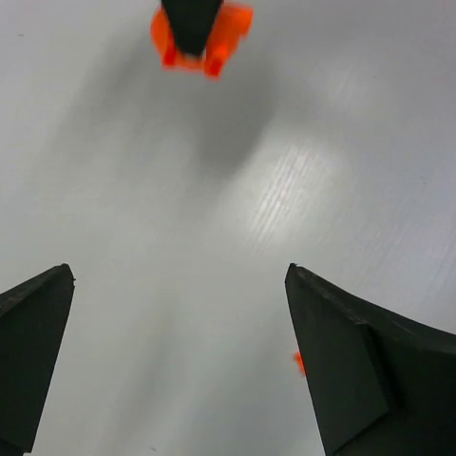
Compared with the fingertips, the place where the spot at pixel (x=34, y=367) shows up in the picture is lower.
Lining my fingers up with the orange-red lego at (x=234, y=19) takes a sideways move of 1.0 inches right.
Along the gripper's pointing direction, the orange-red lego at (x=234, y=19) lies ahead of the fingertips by 4.1 inches.
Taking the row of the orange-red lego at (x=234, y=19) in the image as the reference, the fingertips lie below it.
